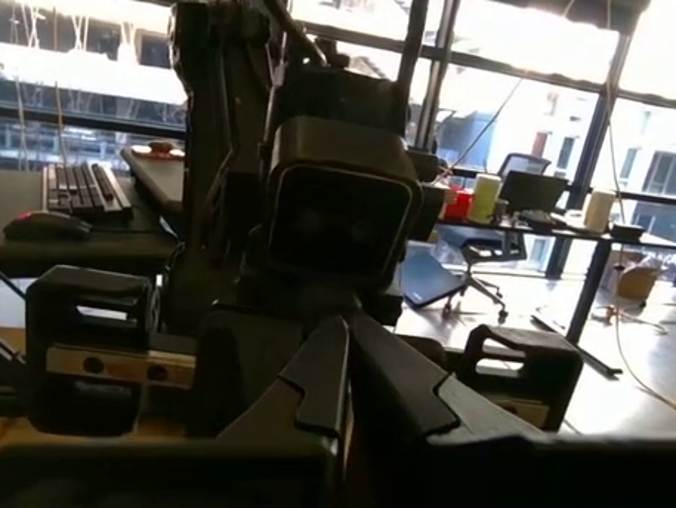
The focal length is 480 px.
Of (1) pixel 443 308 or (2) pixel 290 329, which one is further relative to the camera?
(1) pixel 443 308

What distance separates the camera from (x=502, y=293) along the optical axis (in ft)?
12.075

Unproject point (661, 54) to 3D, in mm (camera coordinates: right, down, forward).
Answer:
(2587, -1601, 3956)

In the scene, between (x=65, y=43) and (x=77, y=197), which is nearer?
(x=77, y=197)

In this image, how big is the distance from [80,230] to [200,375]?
0.729 meters

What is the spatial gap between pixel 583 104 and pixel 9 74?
13.527 feet

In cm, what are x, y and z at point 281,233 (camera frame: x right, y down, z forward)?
(-1.9, -0.7, 16.0)

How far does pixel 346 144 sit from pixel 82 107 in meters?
3.397

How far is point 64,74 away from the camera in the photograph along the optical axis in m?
2.906

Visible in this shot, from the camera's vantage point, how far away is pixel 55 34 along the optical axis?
2832 millimetres

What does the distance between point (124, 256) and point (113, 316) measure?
0.662 meters

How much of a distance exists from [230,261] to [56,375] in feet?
0.451

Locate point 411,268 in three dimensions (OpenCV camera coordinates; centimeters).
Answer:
(53.1, 10.6, 352.5)

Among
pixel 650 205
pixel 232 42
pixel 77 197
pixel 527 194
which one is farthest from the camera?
pixel 650 205

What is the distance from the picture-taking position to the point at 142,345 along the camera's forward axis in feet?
0.508

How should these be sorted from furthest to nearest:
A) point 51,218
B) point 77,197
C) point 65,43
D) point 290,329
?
point 65,43 > point 77,197 > point 51,218 > point 290,329

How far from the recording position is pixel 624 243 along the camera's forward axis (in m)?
2.568

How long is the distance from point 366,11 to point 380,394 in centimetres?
363.5

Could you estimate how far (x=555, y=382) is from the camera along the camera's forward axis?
17.0 centimetres

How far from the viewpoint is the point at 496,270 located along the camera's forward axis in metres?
4.099

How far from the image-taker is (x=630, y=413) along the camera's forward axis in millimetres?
2428

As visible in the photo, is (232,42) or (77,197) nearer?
(232,42)

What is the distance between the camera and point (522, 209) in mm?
2655
